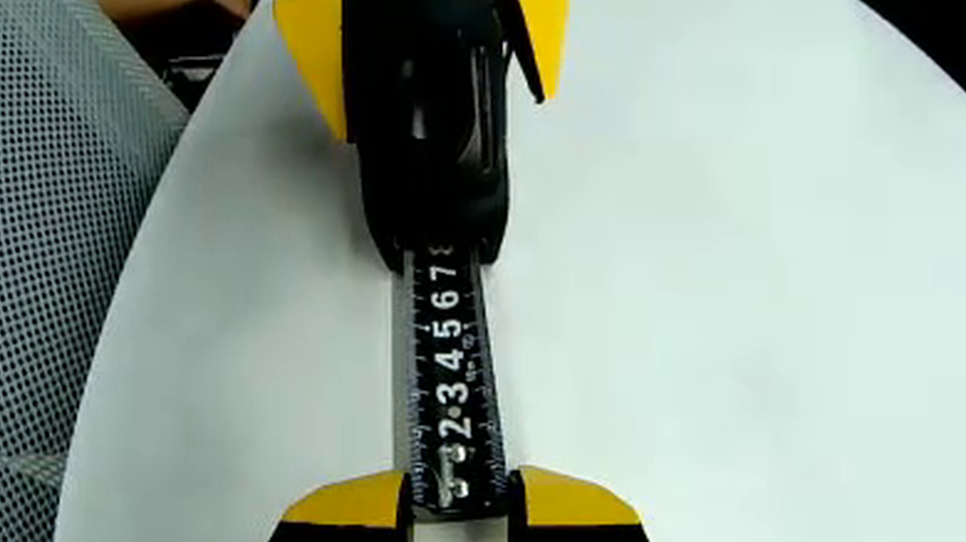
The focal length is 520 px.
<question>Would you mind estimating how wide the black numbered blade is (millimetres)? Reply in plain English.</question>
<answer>From the image, the width of the black numbered blade is estimated at 22 mm.</answer>
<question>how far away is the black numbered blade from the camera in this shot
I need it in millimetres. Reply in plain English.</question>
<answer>Measured from the camera, the black numbered blade is 127 mm away.</answer>
